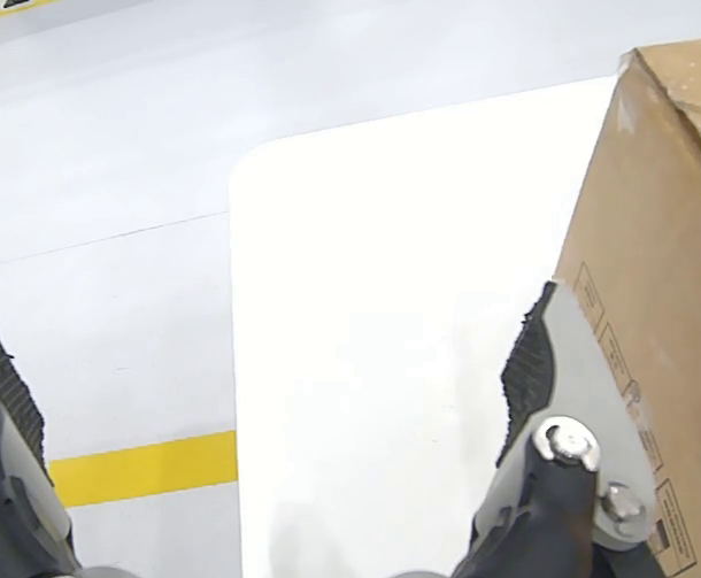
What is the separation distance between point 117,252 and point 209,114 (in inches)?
22.08

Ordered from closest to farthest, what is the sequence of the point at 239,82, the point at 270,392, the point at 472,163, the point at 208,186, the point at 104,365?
the point at 270,392, the point at 472,163, the point at 104,365, the point at 208,186, the point at 239,82

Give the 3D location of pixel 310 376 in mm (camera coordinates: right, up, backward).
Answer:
(-25, -54, -343)

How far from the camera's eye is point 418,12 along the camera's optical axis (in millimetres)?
1860

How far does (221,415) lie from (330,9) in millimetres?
1544

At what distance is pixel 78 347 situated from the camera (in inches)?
44.91

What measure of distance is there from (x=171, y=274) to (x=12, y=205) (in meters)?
0.615

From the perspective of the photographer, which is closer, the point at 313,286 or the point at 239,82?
the point at 313,286

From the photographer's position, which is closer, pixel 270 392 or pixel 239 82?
pixel 270 392

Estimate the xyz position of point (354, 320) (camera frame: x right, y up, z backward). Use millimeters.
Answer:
(2, -20, -366)

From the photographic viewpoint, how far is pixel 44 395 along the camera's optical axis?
107.8 centimetres

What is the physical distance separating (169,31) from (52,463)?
163.9 centimetres

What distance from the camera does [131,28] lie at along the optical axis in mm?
2018

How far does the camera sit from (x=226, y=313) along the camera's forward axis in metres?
1.169

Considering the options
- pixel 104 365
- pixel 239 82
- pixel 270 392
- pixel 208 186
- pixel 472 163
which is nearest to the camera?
pixel 270 392

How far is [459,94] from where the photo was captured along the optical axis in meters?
1.561

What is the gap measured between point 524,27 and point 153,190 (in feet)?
4.051

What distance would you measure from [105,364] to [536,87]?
4.327ft

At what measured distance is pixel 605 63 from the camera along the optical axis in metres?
1.596

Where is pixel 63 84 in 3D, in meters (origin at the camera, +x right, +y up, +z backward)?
(-1.023, 0.739, -1.800)

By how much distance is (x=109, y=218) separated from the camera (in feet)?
4.479

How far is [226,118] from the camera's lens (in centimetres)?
158.4

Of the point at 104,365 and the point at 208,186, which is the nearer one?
the point at 104,365
